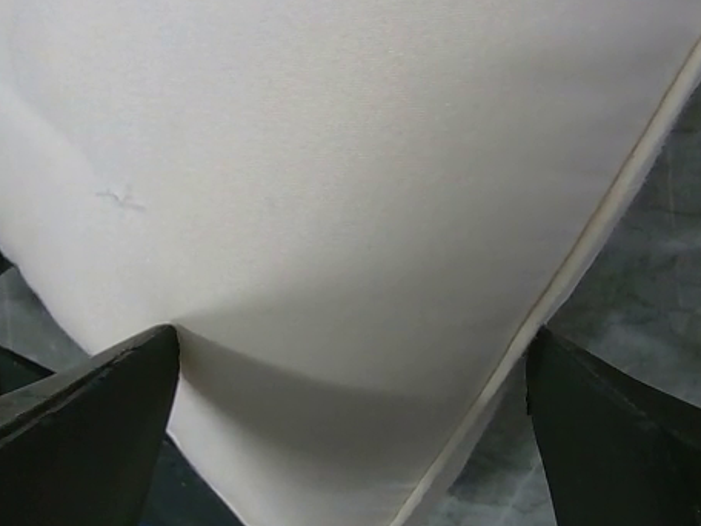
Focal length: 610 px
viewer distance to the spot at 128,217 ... 16cm
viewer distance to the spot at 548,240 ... 11cm
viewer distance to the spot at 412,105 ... 11cm
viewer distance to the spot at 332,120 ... 12cm
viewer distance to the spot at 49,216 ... 18cm
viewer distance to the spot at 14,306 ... 40cm
